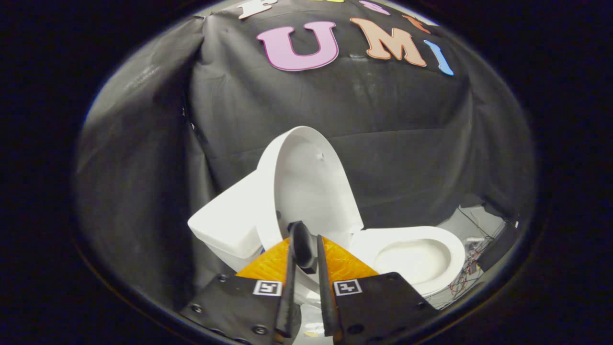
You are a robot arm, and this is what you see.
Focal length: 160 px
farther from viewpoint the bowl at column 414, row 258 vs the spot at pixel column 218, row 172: the spot at pixel column 218, row 172
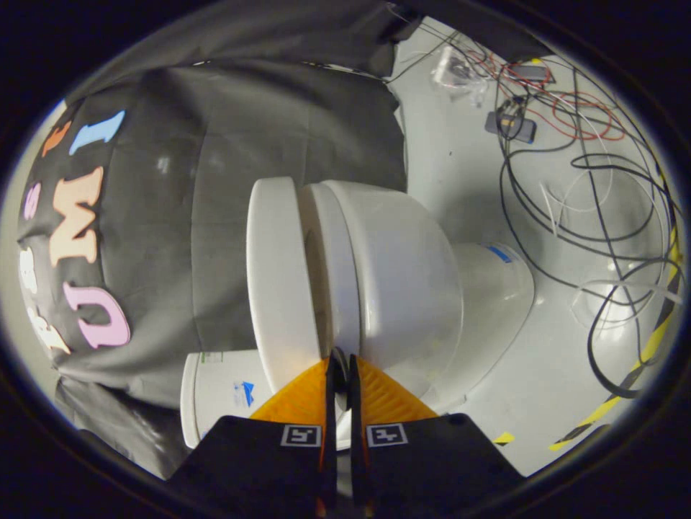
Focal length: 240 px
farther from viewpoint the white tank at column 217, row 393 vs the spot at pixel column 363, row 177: the spot at pixel column 363, row 177
